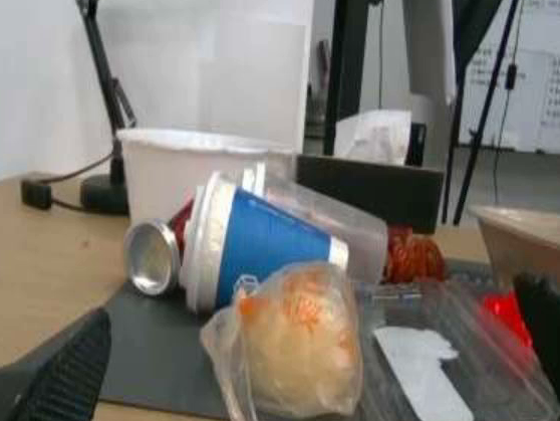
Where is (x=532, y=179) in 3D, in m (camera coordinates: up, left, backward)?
(0.127, -1.433, -2.811)

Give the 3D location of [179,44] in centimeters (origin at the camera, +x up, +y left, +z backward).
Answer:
(20.6, 16.8, -83.4)

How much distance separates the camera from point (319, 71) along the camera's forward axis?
2.640 meters

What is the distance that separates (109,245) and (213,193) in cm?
22.2

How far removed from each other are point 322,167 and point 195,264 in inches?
16.26

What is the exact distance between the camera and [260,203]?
0.366 meters

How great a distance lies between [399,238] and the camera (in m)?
0.525

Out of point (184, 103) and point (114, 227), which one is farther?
point (184, 103)

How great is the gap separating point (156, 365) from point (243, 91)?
0.539 metres

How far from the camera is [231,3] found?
2.698 ft

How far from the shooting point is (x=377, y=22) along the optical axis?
8.366 ft

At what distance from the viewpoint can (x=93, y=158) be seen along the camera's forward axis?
86.5 cm

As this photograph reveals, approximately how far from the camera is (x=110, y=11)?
831 mm

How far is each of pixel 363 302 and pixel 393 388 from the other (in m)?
0.110

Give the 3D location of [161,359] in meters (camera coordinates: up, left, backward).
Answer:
(-0.072, 0.076, -0.306)

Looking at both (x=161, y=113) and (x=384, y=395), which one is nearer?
(x=384, y=395)

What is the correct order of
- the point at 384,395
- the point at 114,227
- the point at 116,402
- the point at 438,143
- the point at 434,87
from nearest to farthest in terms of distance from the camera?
the point at 116,402, the point at 384,395, the point at 114,227, the point at 434,87, the point at 438,143

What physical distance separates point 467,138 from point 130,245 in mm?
2466

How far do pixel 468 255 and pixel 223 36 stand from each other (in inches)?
17.30

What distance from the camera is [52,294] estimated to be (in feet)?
1.267

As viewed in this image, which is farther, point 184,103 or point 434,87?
point 434,87

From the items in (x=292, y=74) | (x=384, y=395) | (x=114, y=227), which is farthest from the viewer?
(x=292, y=74)

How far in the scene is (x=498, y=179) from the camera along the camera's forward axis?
2.820 meters
